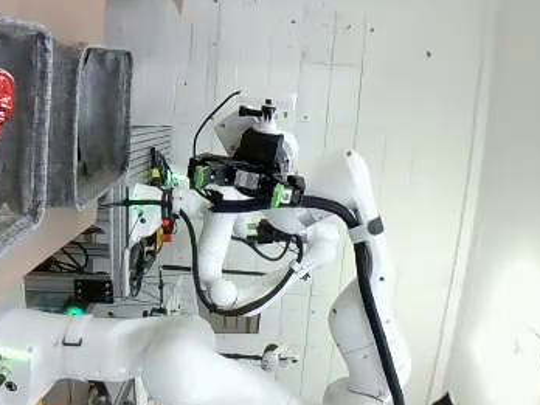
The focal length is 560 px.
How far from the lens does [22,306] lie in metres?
0.990

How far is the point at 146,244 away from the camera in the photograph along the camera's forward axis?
86.09 inches

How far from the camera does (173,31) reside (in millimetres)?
3657

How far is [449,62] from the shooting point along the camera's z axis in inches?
145.35

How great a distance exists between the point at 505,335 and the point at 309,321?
55.49 inches

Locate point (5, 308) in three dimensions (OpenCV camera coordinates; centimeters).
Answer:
(-46.5, 17.7, 90.2)

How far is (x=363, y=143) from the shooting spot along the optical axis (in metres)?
3.808

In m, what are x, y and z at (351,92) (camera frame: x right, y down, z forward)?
(0.552, -0.751, 3.755)

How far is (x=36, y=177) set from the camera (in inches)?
23.43

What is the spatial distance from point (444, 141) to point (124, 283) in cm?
259.1

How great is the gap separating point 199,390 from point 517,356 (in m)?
2.666

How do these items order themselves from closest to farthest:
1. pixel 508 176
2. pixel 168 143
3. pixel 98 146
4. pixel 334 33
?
pixel 98 146 → pixel 168 143 → pixel 508 176 → pixel 334 33

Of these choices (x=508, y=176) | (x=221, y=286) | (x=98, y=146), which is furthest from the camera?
(x=508, y=176)

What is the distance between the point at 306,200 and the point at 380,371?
280 millimetres

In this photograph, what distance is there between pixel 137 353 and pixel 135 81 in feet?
10.153

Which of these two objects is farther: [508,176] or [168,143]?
[508,176]

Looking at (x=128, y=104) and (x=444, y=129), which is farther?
(x=444, y=129)

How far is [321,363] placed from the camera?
400.9 centimetres

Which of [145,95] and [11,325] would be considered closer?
[11,325]

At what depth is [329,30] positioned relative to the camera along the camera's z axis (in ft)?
12.071

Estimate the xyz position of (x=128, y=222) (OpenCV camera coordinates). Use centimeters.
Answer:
(-49.3, 6.5, 192.1)

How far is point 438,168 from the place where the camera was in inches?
150.00

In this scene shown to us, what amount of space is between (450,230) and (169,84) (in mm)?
2195
